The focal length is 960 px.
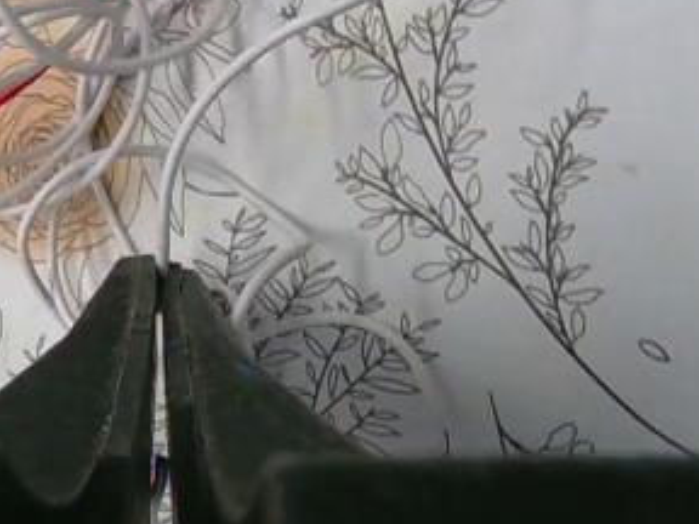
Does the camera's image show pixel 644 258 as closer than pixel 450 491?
No

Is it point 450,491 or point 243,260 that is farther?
point 243,260

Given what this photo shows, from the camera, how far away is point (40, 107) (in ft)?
0.538

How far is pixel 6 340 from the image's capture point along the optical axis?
0.173 meters

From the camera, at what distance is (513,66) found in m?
0.140

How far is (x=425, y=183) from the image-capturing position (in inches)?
5.74

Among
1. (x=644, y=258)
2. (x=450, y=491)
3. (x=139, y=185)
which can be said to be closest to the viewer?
(x=450, y=491)

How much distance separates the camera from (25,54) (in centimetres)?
16.3

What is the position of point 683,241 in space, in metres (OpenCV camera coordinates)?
(0.044, -0.003, 0.137)

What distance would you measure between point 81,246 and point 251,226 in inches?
1.30

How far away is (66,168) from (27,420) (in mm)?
88

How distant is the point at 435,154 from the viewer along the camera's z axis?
145mm

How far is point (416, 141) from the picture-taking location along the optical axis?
0.145 metres

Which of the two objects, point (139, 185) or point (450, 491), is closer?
point (450, 491)

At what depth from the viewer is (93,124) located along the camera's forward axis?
0.524ft

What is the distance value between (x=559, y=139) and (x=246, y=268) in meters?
0.052

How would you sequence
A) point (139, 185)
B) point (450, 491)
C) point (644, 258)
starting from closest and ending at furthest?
point (450, 491), point (644, 258), point (139, 185)

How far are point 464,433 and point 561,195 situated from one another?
3.8cm

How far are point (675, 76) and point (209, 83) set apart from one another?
0.224 ft

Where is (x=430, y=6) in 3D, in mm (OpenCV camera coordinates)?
(12, -38, 142)

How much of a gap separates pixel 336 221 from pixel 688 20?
0.184 feet

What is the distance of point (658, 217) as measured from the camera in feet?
0.450

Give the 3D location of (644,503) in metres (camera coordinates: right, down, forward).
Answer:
(0.010, 0.008, 0.036)
